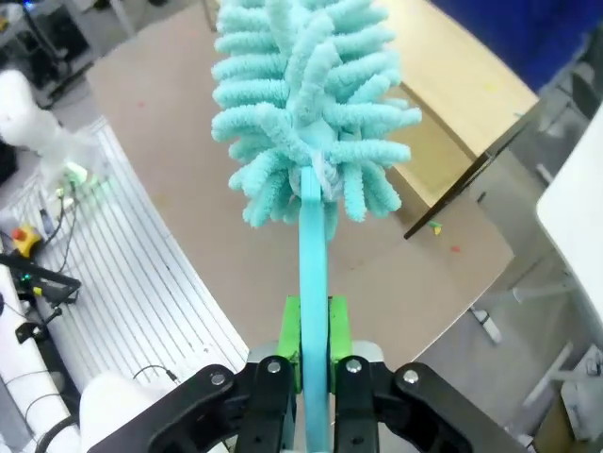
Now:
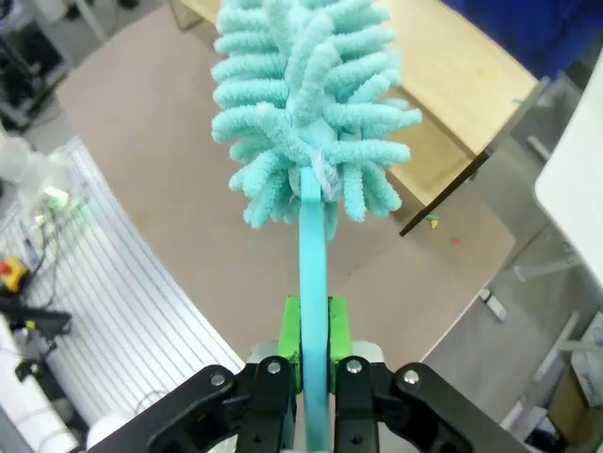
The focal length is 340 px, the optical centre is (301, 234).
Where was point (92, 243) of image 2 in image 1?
[109, 220]
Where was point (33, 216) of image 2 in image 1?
[52, 188]
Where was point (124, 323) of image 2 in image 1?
[131, 298]
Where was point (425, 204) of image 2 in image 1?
[429, 205]
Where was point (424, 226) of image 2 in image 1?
[427, 231]
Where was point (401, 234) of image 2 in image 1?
[405, 237]
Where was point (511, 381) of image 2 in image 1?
[500, 404]
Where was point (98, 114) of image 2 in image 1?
[130, 98]
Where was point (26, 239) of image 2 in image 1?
[43, 209]
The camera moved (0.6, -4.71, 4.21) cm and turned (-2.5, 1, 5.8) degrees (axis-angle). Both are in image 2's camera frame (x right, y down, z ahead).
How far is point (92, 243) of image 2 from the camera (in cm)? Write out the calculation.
Match in image 1: (109, 220)
Lens distortion: too large to triangulate
Estimated depth: about 81.9 cm
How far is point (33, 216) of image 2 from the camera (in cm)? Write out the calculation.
Match in image 1: (52, 188)
Lens distortion: too large to triangulate
Estimated depth: about 76.9 cm
